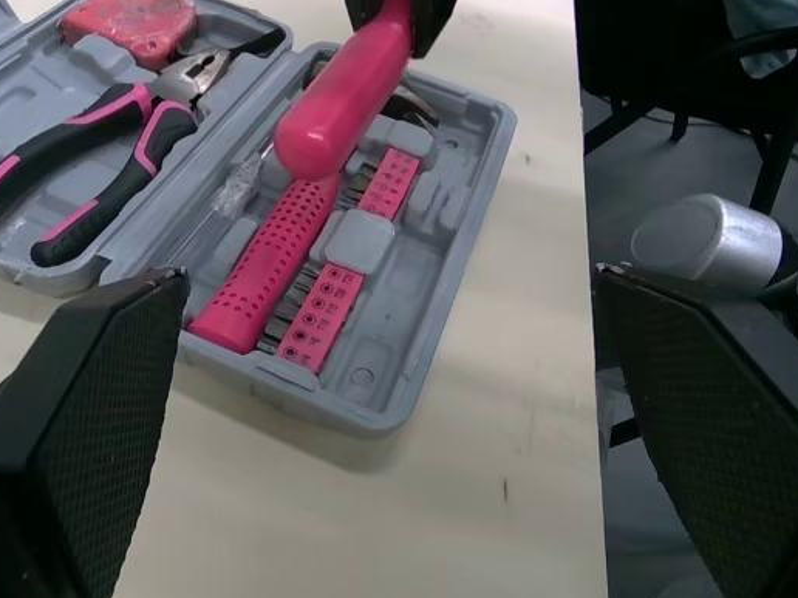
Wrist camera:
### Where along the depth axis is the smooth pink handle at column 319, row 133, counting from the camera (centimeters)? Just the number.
17.2

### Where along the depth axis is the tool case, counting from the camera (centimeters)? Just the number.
29.0

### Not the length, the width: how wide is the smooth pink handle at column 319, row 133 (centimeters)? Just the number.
2.1

